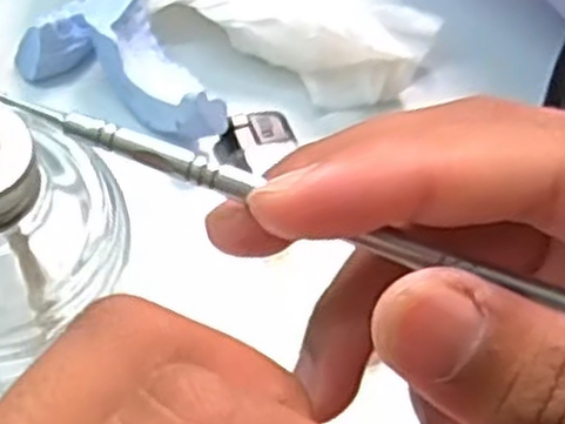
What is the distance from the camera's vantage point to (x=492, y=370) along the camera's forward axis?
144 mm

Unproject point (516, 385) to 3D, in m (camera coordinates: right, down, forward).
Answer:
(0.035, 0.027, 0.144)

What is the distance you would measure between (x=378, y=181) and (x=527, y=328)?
0.032 m

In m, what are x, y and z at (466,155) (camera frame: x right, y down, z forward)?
(0.028, -0.009, 0.144)

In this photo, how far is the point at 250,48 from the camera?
0.294 meters

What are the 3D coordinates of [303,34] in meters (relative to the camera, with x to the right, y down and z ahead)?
(0.006, -0.057, 0.289)

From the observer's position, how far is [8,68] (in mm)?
289

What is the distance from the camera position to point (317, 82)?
299 mm

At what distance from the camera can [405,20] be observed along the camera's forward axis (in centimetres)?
31.1

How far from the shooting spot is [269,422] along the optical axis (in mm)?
110

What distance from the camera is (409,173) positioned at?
0.471 ft

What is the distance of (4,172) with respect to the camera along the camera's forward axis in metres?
0.187

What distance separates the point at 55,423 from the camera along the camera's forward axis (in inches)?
4.61
